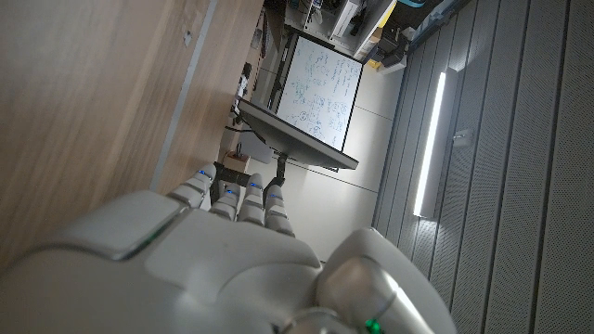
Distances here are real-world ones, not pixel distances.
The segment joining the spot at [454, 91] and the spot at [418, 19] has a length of 0.93 m.
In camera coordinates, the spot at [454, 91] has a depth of 1.78 m.
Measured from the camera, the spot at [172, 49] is 0.21 m away.
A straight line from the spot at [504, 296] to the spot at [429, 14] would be 2.41 m long.
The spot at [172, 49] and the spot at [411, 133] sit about 2.42 m from each other.
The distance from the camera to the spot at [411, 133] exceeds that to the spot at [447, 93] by 0.42 m.
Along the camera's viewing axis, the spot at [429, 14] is 2.16 m out.
